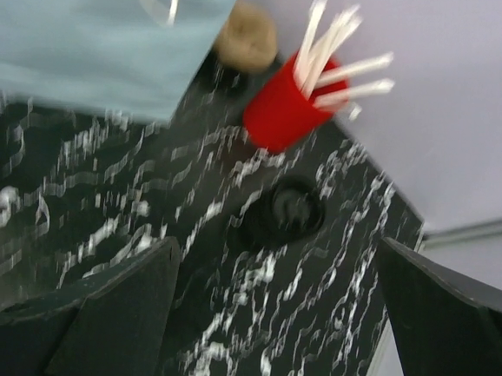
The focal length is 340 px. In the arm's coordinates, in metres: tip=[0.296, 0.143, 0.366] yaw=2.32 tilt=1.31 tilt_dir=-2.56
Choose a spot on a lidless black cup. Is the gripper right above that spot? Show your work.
Lidless black cup: pixel (287, 214)
Going straight down, the gripper lands at: (135, 304)
Offset right in the image ≈ 0.174 m
Offset up in the image ≈ 0.124 m
Image right, in the arm's axes = (cos(yaw), sin(yaw)) = (cos(2.32), sin(2.32)) = (-0.681, 0.732)
Image up, in the arm's axes = (-sin(yaw), cos(yaw)) = (-0.732, -0.681)
Move = offset right × image right + offset up × image up = 0.174 × (-0.681, 0.732) + 0.124 × (-0.732, -0.681) = (-0.209, 0.043) m
New position = tip + move = (0.296, 0.143) + (-0.209, 0.043) = (0.087, 0.186) m
Length of the move = √((-0.209)² + 0.043²) = 0.213 m
Lined up (within 0.02 m)? 0.213 ≥ 0.02, so no
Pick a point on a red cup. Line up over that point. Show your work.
Red cup: pixel (280, 116)
Going straight down, the gripper lands at: (135, 304)
Offset right in the image ≈ 0.153 m
Offset up in the image ≈ 0.275 m
Image right, in the arm's axes = (cos(yaw), sin(yaw)) = (cos(2.32), sin(2.32)) = (-0.681, 0.732)
Image up, in the arm's axes = (-sin(yaw), cos(yaw)) = (-0.732, -0.681)
Move = offset right × image right + offset up × image up = 0.153 × (-0.681, 0.732) + 0.275 × (-0.732, -0.681) = (-0.305, -0.075) m
New position = tip + move = (0.296, 0.143) + (-0.305, -0.075) = (-0.009, 0.068) m
Length of the move = √((-0.305)² + (-0.075)²) = 0.314 m
Lined up already (within 0.02 m)? 0.314 ≥ 0.02, so no
